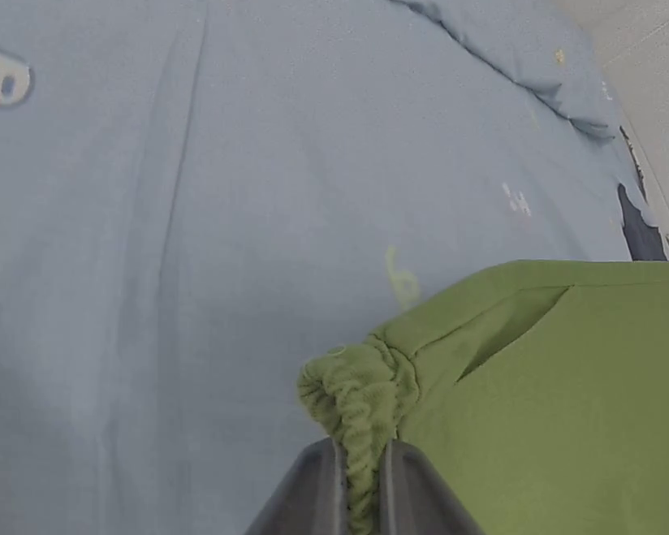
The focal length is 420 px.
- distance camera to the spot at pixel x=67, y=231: 14.1 cm
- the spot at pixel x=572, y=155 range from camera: 56.3 cm
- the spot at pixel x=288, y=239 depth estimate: 20.2 cm
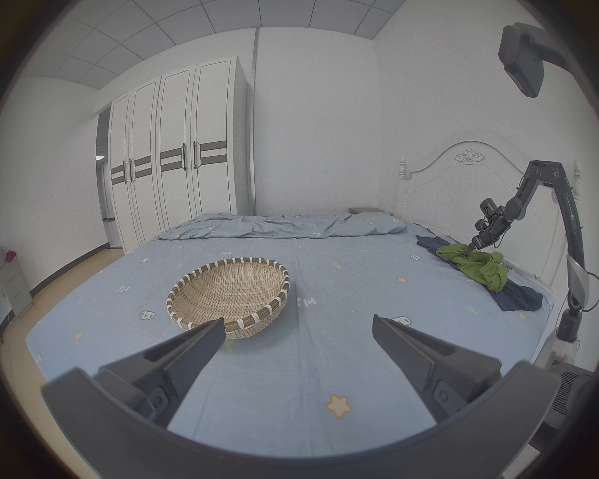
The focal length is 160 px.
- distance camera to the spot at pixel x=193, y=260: 58.5 cm
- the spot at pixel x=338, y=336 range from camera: 28.9 cm
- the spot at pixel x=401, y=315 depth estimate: 32.5 cm
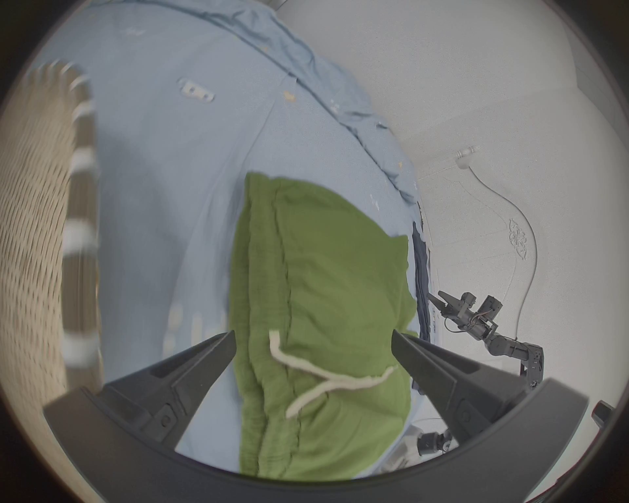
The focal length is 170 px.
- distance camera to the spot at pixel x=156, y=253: 9.0 cm
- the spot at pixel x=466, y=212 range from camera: 79.7 cm
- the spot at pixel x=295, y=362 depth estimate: 12.0 cm
